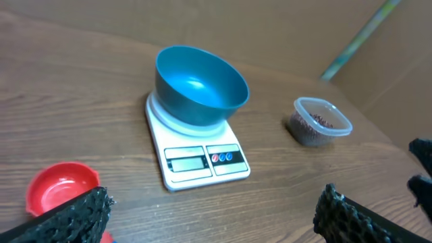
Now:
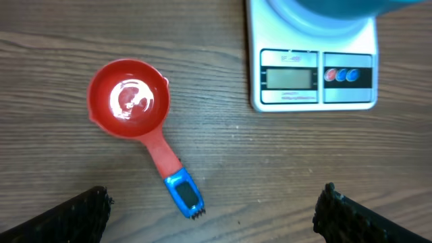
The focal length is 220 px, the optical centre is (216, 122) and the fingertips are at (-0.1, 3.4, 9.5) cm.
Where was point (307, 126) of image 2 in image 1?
[211, 196]
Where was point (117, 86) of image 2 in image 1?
[52, 186]
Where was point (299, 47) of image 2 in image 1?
[188, 145]
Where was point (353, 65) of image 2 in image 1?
[227, 151]
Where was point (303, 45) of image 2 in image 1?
[191, 143]
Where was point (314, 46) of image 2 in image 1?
[198, 143]
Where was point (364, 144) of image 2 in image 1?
[257, 200]
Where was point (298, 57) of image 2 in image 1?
[190, 150]
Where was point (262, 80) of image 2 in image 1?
[169, 167]
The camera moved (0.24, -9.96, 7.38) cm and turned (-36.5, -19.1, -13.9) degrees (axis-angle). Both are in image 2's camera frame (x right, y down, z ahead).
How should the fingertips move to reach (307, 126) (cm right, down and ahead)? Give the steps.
In image 1: (211, 196)
Lens distortion: small
Corrected for the turn = (211, 196) rotated by (36.5, 19.1, 13.9) degrees = (288, 57)
Parallax in y = 57 - 126 = -69 px
Pixels from centre = 57 - 122 = -65 px
Depth = (focal length × move down - pixels from centre × move ahead) / parallax = (220 × (-9.96) - (-65) × 7.38) / (-69) = (-2191.2 - (-479.7)) / (-69) = -1711.5 / (-69) = 24.8 cm
Right of the camera = (x - centre x) × depth / focal length = (307 - 216) × 24.8 / 220 = 10.3 cm
Down from the camera = (y - centre y) × depth / focal length = (126 - 122) × 24.8 / 220 = 0.5 cm
From the fingertips = (right, down, depth) - fingertips = (10.3, 0.5, 24.8) - (-0.1, 3.4, 9.5) = (10.4, -2.9, 15.3) cm
Is that point where the fingertips would close? no
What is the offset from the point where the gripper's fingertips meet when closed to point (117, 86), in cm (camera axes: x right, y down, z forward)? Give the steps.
In image 1: (52, 186)
Lens distortion: small
Corrected for the turn = (52, 186) rotated by (36.5, 19.1, 13.9) degrees = (147, 12)
Parallax in y = 12 - 86 = -74 px
Pixels from centre = 12 - 122 = -110 px
Depth = (focal length × move down - pixels from centre × move ahead) / parallax = (220 × (-9.96) - (-110) × 7.38) / (-74) = (-2191.2 - (-811.8)) / (-74) = -1379.4 / (-74) = 18.6 cm
Right of the camera = (x - centre x) × depth / focal length = (117 - 216) × 18.6 / 220 = -8.4 cm
Down from the camera = (y - centre y) × depth / focal length = (86 - 122) × 18.6 / 220 = -3.0 cm
From the fingertips = (right, down, depth) - fingertips = (-8.4, -3.0, 18.6) - (-0.1, 3.4, 9.5) = (-8.3, -6.4, 9.1) cm
Is that point where the fingertips would close? no
